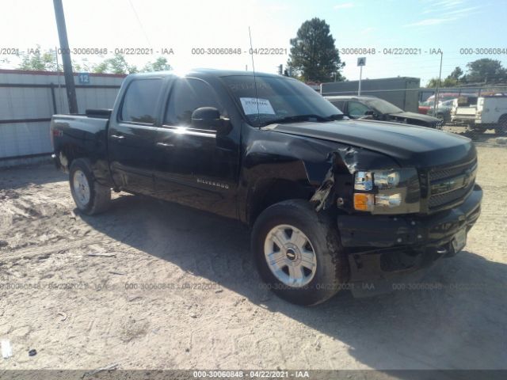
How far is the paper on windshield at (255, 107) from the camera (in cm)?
400.8
